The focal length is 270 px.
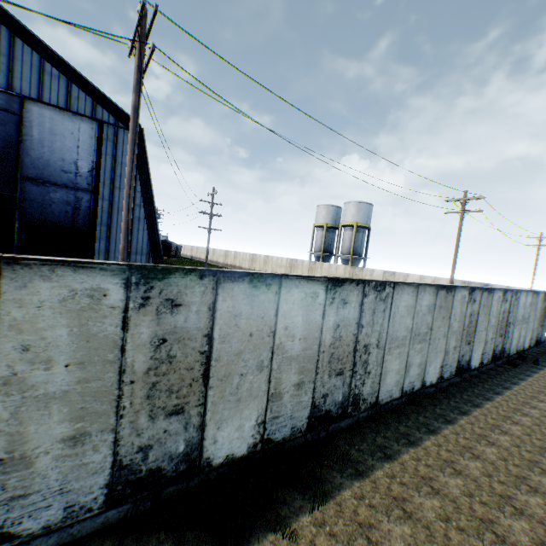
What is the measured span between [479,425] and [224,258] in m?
52.9

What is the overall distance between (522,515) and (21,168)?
2402 centimetres

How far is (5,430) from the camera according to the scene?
9.96 feet

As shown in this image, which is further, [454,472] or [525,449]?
[525,449]

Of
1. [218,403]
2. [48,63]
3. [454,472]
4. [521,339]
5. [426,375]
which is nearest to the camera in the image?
[218,403]

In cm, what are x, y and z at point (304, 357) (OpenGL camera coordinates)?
(65, -171, -555)

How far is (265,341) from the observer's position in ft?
16.2

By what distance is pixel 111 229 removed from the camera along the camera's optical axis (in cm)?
1847

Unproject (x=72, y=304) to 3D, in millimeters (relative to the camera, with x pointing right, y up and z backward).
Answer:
(-2377, -370, -3244)

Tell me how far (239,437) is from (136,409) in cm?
198

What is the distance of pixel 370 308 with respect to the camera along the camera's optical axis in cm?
662

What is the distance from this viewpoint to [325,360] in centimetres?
592

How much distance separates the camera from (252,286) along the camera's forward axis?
464 cm

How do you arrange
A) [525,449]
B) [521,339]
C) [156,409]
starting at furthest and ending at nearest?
1. [521,339]
2. [525,449]
3. [156,409]

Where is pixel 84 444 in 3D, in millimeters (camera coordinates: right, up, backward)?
(-2417, -2188, -3492)

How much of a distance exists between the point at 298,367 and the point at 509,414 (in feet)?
26.4

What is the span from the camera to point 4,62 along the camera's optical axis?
14734mm

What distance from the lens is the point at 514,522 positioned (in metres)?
4.75

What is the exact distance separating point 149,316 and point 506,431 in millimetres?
9827

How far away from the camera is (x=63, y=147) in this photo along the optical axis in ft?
54.2

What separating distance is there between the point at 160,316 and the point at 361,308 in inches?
176

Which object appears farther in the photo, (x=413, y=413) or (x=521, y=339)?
(x=521, y=339)

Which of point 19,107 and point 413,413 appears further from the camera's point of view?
point 19,107
